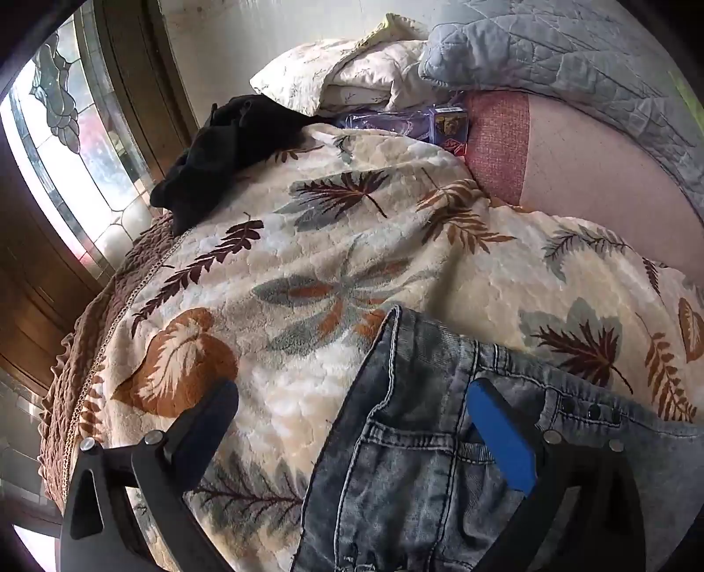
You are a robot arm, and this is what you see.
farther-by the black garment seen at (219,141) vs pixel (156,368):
14 cm
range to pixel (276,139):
40 cm
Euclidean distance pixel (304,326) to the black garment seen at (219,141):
36 cm
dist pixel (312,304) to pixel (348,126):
32 cm
